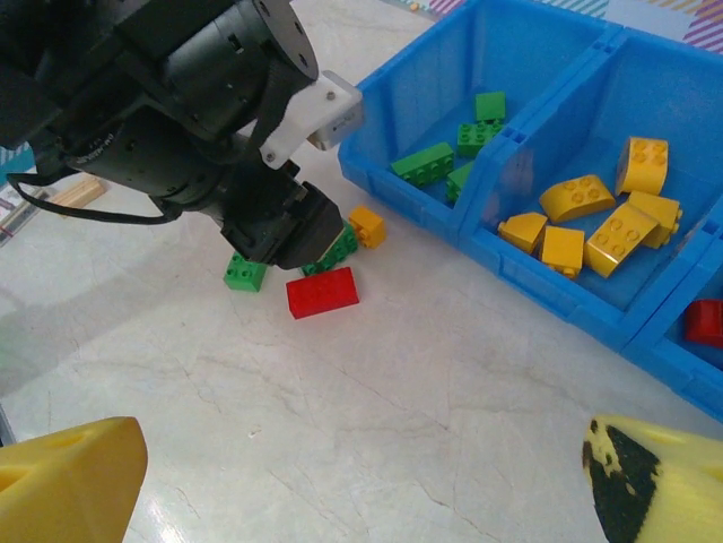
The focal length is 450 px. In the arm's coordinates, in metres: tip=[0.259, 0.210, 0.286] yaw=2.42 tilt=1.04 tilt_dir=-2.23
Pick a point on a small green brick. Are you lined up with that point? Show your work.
Small green brick: at (244, 276)
Going straight down, the gripper lands at: (404, 525)
Gap right in the picture ≈ -0.141 m
Gap up in the picture ≈ 0.213 m
Picture right, in the arm's axes = (cos(yaw), sin(yaw)) = (cos(2.42), sin(2.42)) = (-0.751, 0.661)
Picture up, in the arm's axes = (-sin(yaw), cos(yaw)) = (-0.661, -0.751)
Move = gap right * picture right + gap up * picture up = -0.141 * (-0.751, 0.661) + 0.213 * (-0.661, -0.751) = (-0.035, -0.253) m
New position = tip + move = (0.259, 0.210) + (-0.035, -0.253) = (0.224, -0.043) m
Distance to move = sqrt((-0.035)^2 + (-0.253)^2) = 0.255 m
Lined up (within 0.02 m)? 0.255 >= 0.02, so no
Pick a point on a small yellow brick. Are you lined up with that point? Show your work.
Small yellow brick: at (563, 243)
Going straight down, the gripper lands at: (404, 525)
Gap right in the picture ≈ 0.151 m
Gap up in the picture ≈ 0.206 m
Picture right, in the arm's axes = (cos(yaw), sin(yaw)) = (cos(2.42), sin(2.42)) = (-0.751, 0.661)
Picture up, in the arm's axes = (-sin(yaw), cos(yaw)) = (-0.661, -0.751)
Move = gap right * picture right + gap up * picture up = 0.151 * (-0.751, 0.661) + 0.206 * (-0.661, -0.751) = (-0.250, -0.055) m
New position = tip + move = (0.259, 0.210) + (-0.250, -0.055) = (0.009, 0.155) m
Distance to move = sqrt((-0.250)^2 + (-0.055)^2) = 0.256 m
Lined up (within 0.02 m)? 0.256 >= 0.02, so no
